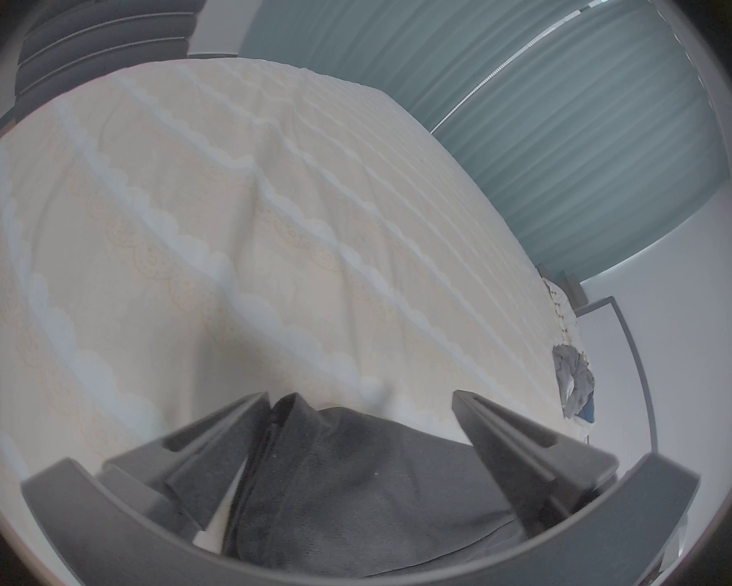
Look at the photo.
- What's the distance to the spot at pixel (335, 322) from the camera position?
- Approx. 0.129 metres.
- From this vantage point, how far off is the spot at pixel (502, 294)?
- Approx. 0.378 metres.
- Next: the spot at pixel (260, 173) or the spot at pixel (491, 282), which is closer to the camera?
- The spot at pixel (260, 173).
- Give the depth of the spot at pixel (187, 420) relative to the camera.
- Approx. 0.062 metres.
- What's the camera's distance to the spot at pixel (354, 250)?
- Approx. 0.166 metres.
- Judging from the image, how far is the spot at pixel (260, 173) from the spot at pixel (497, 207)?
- Approx. 1.637 metres.
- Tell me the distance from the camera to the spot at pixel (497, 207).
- Approx. 1.309 metres.
